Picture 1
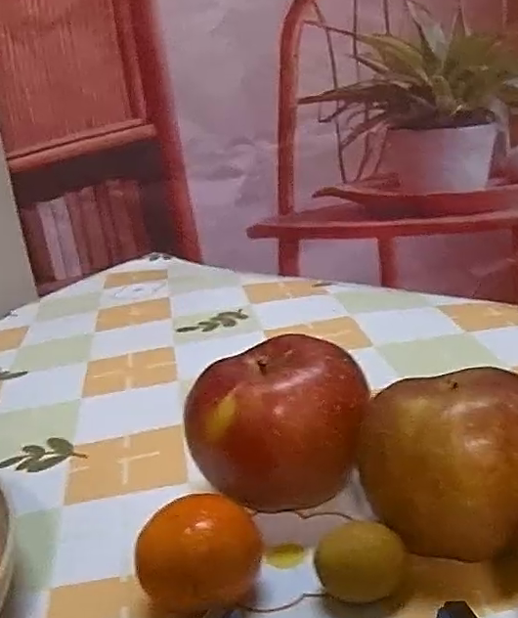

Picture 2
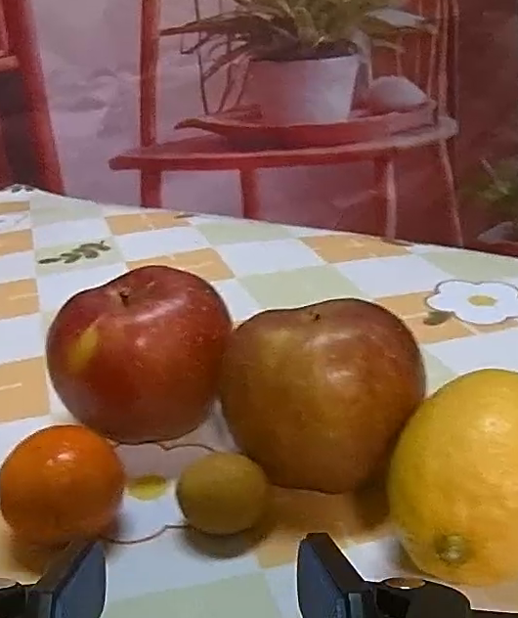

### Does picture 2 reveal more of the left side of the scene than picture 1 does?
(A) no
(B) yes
(A)

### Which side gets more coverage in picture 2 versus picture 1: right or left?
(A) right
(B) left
(A)

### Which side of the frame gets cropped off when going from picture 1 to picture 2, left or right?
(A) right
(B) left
(B)

